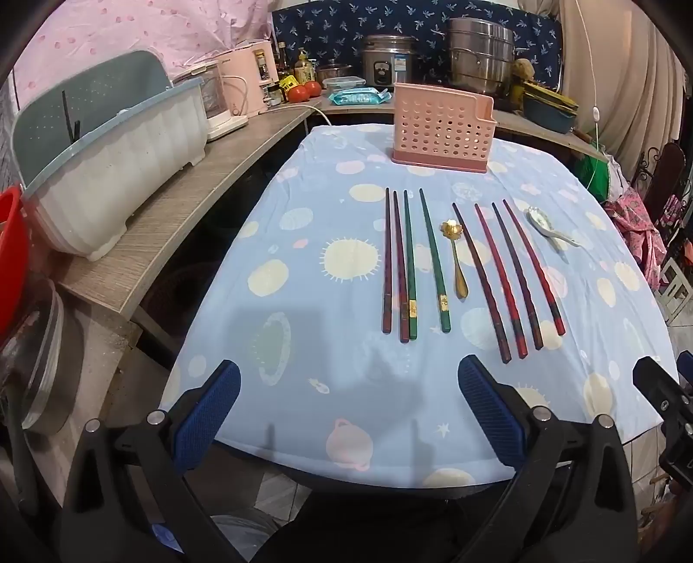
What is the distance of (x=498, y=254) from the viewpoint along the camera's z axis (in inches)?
11.16

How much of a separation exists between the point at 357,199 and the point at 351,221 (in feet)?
0.163

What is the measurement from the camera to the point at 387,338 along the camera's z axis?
0.754 feet

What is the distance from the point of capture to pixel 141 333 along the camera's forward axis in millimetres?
296

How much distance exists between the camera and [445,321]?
0.231 meters

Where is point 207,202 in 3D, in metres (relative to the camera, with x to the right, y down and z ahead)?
(-0.202, -0.113, 0.337)

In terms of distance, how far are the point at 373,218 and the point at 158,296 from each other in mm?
529

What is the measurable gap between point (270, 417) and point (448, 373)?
0.151 metres

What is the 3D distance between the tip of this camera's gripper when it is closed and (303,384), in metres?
0.099

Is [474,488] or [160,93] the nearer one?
[474,488]

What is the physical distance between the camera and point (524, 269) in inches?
10.59

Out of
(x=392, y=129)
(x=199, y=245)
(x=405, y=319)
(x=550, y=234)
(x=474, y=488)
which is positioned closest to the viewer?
(x=474, y=488)

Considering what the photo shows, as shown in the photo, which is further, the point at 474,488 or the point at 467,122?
the point at 467,122

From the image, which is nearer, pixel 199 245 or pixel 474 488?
pixel 474 488

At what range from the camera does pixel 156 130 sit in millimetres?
298

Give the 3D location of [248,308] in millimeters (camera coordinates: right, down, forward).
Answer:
(-102, 28, 261)

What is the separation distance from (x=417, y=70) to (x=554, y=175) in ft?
2.510

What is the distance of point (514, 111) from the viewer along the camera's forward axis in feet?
2.475

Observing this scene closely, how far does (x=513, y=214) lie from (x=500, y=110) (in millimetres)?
751

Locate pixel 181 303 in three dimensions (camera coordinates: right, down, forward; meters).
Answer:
(-0.409, 0.056, 0.566)

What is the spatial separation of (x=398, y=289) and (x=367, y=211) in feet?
0.436

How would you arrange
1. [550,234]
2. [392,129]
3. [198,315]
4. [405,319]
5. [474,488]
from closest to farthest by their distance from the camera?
[474,488] < [405,319] < [198,315] < [550,234] < [392,129]

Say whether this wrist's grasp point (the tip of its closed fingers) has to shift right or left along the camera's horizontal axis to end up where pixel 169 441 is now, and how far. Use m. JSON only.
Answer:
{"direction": "left", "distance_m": 0.052}

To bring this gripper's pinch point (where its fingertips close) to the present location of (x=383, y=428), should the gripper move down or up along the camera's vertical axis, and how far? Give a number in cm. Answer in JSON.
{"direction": "down", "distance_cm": 7.7}

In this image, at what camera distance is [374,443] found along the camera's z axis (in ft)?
0.565

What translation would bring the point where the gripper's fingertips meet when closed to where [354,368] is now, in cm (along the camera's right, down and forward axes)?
(0.6, 3.8, 8.4)

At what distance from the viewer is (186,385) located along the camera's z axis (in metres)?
0.210
